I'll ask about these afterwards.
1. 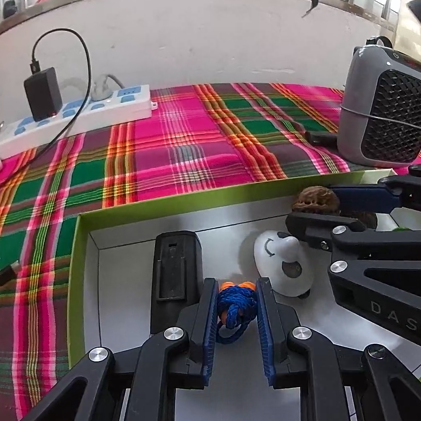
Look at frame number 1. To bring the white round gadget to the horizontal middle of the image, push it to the left.
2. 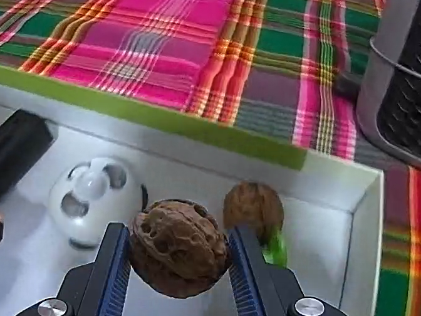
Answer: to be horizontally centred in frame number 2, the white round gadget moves right.
